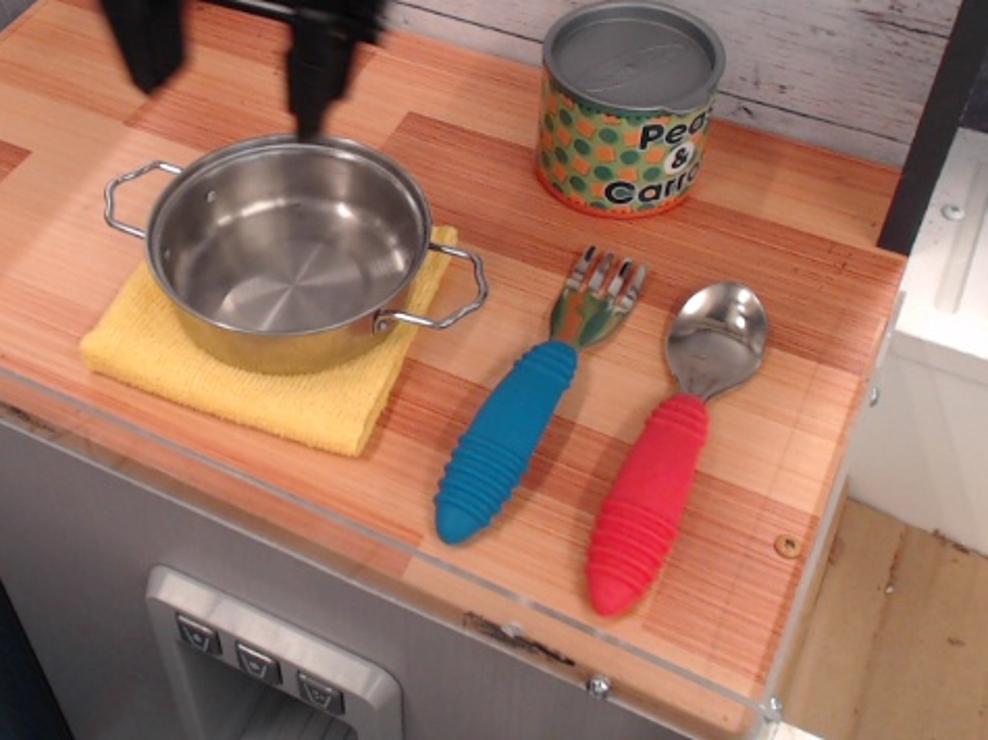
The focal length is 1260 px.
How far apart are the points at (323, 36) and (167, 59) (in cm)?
7.5
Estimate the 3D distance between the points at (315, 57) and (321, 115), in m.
0.024
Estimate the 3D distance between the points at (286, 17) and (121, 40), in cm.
6.2
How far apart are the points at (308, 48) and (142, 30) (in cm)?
6.0
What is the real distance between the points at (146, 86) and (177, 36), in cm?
2.3
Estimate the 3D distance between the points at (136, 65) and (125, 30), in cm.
1.4
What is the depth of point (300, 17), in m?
0.361
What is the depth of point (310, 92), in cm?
38.1
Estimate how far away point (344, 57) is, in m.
0.397
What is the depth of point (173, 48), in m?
0.418
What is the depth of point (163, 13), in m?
0.404
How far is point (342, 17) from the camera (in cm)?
36.7
